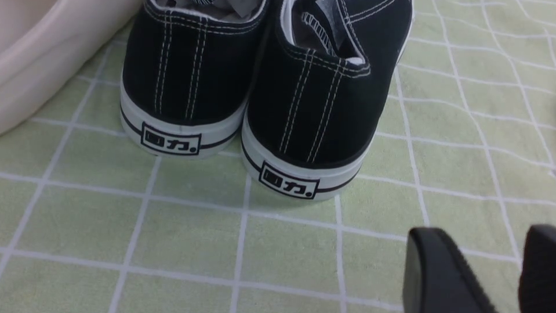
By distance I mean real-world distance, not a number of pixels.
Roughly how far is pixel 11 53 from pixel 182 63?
0.091 meters

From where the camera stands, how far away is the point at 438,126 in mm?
353

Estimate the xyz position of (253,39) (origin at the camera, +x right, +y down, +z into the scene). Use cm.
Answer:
(-1.1, -5.3, 23.7)

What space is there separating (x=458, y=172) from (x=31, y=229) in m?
0.239

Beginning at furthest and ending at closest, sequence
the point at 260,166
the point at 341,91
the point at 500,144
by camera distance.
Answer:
the point at 500,144
the point at 260,166
the point at 341,91

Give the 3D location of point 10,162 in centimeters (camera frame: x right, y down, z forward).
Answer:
(-13.2, 0.3, 25.9)

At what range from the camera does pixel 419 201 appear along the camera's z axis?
0.985 ft

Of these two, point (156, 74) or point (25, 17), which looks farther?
point (25, 17)

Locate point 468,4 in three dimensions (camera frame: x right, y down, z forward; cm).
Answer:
(18.0, -14.4, 49.9)

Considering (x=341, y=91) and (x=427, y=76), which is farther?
(x=427, y=76)

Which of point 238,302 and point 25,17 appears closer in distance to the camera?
point 238,302

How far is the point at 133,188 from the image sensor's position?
0.867 feet

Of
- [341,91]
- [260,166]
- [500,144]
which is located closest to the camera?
[341,91]

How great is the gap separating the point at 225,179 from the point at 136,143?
53 millimetres

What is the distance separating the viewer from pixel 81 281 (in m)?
0.225

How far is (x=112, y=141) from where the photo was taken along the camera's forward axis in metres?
0.282

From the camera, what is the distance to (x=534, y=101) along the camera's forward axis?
0.400m

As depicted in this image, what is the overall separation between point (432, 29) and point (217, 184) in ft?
0.879

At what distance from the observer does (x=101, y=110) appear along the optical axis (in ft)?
0.974

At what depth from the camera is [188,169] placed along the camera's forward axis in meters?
0.280

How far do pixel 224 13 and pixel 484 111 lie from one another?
210 millimetres

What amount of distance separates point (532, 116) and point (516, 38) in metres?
0.116

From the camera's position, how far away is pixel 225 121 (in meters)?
0.269
